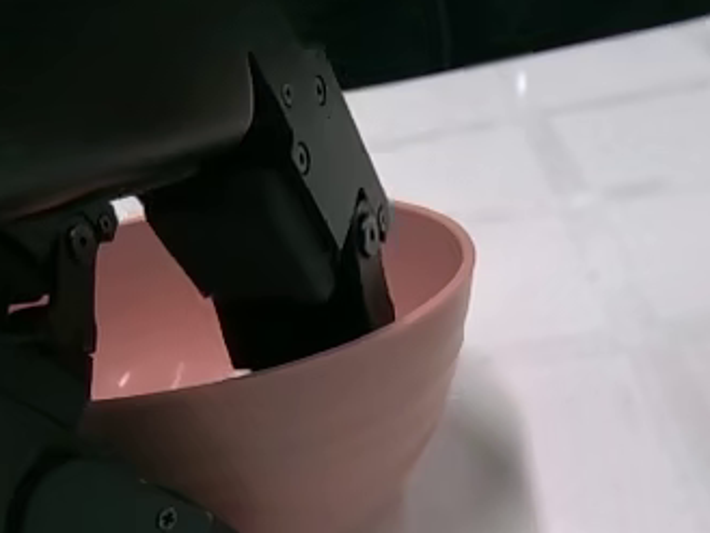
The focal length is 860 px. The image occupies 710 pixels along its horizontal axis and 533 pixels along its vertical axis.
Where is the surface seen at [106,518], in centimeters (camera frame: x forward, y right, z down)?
(10.3, -3.1, 3.2)

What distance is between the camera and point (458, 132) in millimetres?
414

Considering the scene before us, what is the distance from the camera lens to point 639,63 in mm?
451

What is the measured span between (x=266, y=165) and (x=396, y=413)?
0.051m

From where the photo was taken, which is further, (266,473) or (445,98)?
(445,98)

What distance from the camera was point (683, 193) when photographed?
0.316 m

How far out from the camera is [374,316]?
14.3cm

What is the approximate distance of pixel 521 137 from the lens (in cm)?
39.3

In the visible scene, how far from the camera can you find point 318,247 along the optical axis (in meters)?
0.128

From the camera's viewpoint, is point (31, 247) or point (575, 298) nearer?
point (31, 247)

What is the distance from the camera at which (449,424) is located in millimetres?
224

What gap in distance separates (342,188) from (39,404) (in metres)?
0.056

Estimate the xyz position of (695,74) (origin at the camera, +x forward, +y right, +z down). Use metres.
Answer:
(0.422, 0.156, -0.087)

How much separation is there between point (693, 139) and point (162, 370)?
0.234m

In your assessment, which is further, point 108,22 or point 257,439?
point 257,439

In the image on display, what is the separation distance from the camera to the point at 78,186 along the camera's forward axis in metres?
0.076

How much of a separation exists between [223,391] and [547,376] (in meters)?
0.130
